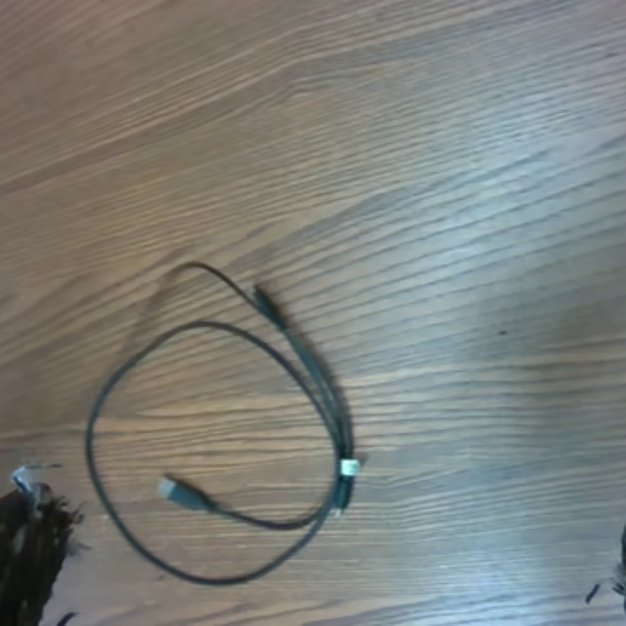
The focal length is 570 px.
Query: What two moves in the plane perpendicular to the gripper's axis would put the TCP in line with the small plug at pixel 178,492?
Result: 14.0 cm left / 24.4 cm down
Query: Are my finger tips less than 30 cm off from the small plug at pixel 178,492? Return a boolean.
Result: false
